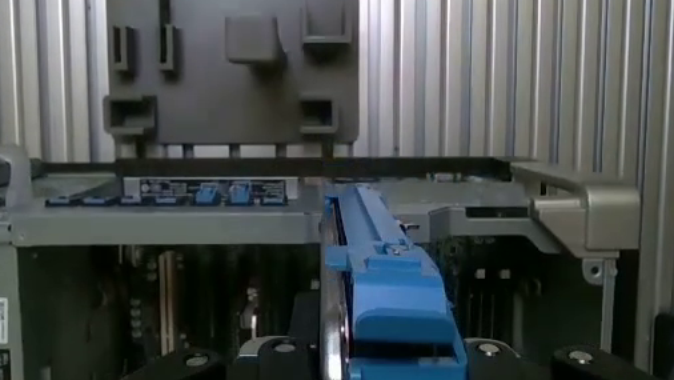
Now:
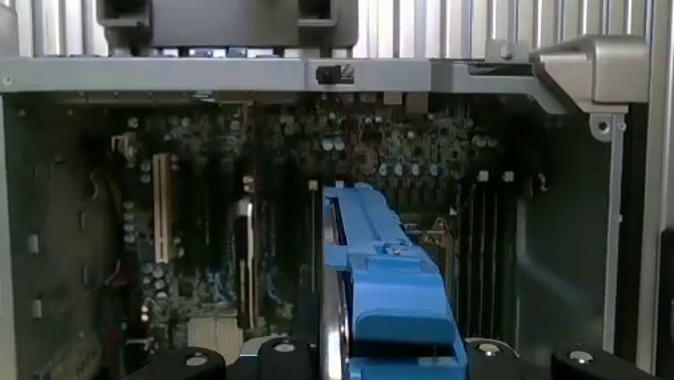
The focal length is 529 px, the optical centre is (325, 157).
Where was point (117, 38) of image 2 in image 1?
[124, 138]
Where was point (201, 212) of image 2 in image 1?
[206, 308]
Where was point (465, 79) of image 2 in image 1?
[463, 222]
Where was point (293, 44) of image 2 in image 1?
[295, 141]
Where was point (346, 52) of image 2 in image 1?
[347, 147]
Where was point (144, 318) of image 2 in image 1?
out of view
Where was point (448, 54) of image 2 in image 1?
[446, 148]
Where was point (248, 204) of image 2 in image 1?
[252, 317]
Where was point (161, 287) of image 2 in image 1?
hidden
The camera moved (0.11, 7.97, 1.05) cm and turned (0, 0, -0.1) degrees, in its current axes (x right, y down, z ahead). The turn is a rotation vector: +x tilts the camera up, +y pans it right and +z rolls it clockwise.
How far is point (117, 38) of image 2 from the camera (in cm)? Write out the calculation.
In image 1: (124, 138)
Lens distortion: small
With the camera's turn undone = (124, 138) rotated by (0, 0, 0.1) degrees = (124, 138)
Parallax in y = 138 - 38 = 100 px
Pixels from centre = 138 - 157 = -19 px
Depth = (focal length * move down - pixels from centre * move ahead) / parallax = (529 * 7.97 - (-19) * 1.05) / 100 = (4216.13 - (-19.95)) / 100 = 4236.08 / 100 = 42.4 cm
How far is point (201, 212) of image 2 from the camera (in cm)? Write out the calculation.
In image 1: (206, 308)
Lens distortion: small
With the camera's turn undone = (206, 308) rotated by (0, 0, 0.1) degrees = (206, 308)
Parallax in y = 308 - 212 = 96 px
Pixels from centre = 308 - 157 = 151 px
Depth = (focal length * move down - pixels from centre * move ahead) / parallax = (529 * 7.97 - 151 * 1.05) / 96 = (4216.13 - 158.55) / 96 = 4057.58 / 96 = 42.3 cm
